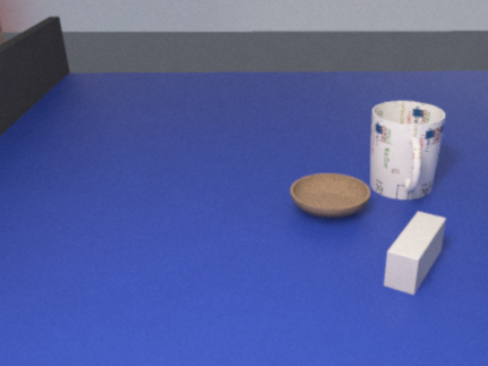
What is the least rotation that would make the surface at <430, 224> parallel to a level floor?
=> approximately 0 degrees
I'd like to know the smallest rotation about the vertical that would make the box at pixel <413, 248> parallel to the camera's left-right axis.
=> approximately 57 degrees
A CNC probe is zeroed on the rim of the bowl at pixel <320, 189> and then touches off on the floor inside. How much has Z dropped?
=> approximately 20mm
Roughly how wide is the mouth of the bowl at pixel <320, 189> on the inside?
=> approximately 91mm
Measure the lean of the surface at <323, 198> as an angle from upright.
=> approximately 89 degrees
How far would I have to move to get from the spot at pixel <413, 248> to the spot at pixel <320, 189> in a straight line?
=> approximately 210mm
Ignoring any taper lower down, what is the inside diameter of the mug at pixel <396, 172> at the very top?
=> approximately 87mm
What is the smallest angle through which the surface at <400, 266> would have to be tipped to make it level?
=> approximately 90 degrees
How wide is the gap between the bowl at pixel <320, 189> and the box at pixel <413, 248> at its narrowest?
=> approximately 72mm
